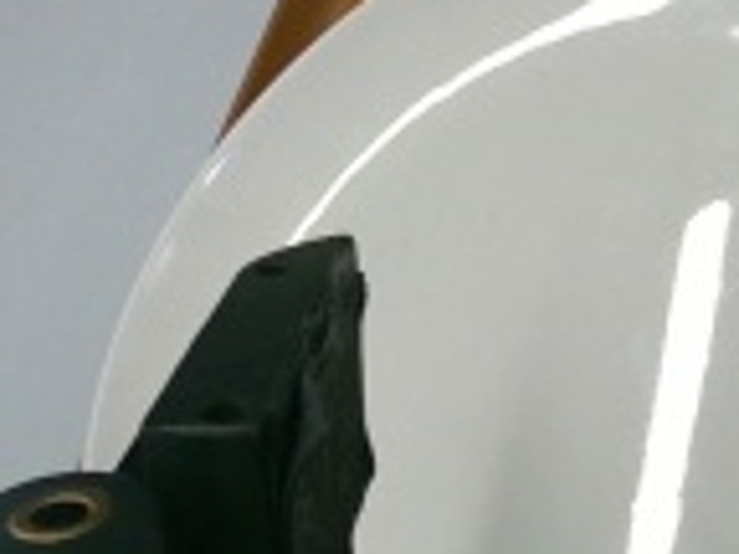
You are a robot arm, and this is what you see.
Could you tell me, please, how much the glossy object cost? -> Sorry, I can't tell from the photo.
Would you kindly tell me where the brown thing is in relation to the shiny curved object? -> The brown thing is next to the upper-left edge of the shiny curved object.
Compute the norm of the vector from the point at 556,223 to the point at 685,38. -> 4.6 cm.
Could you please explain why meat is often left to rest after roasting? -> Resting lets the juices settle, so less of them run out when the meat is cut.
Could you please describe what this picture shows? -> It is a blurry close-up of a large, glossy, pale grey or white curved surface with bright reflections, with a dark gripper-like part at the lower left and a bit of brown behind the curved edge.
